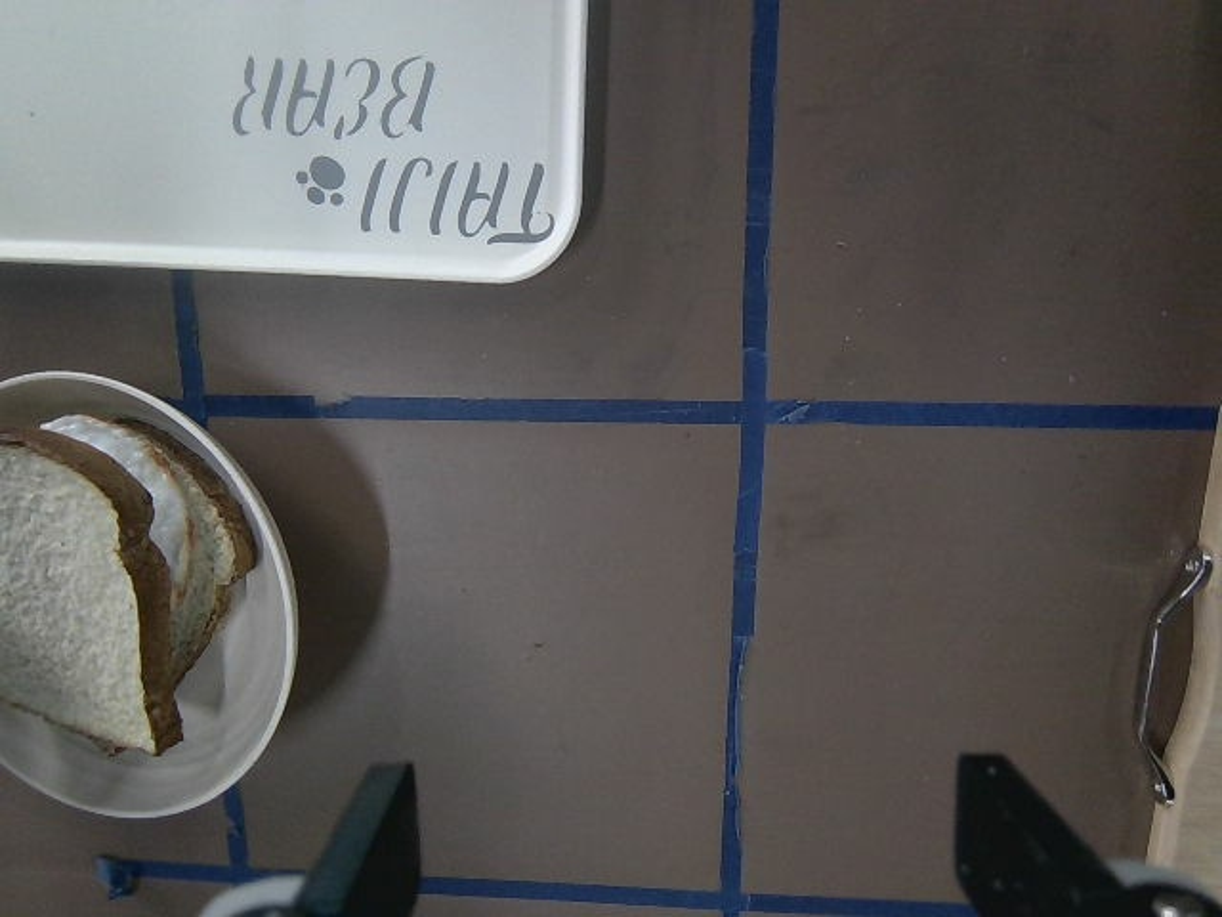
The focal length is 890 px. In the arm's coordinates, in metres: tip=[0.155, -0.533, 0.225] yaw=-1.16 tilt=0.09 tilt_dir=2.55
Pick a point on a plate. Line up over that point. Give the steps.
Plate: pixel (235, 692)
Spot straight below the gripper: (682, 507)
Gap right in the image ~ -0.212 m
Gap up in the image ~ -0.088 m
Image right, in the arm's axes = (cos(yaw), sin(yaw)) = (cos(-1.16), sin(-1.16)) = (0.399, -0.917)
Image up, in the arm's axes = (-sin(yaw), cos(yaw)) = (0.917, 0.399)
Move = gap right * image right + gap up * image up = -0.212 * (0.399, -0.917) + (-0.088) * (0.917, 0.399) = (-0.165, 0.159) m
Goal = tip + move = (0.155, -0.533) + (-0.165, 0.159) = (-0.010, -0.374) m
Distance to move = sqrt((-0.165)**2 + 0.159**2) = 0.229 m
Already lined up (within 0.02 m)? 0.229 >= 0.02, so no
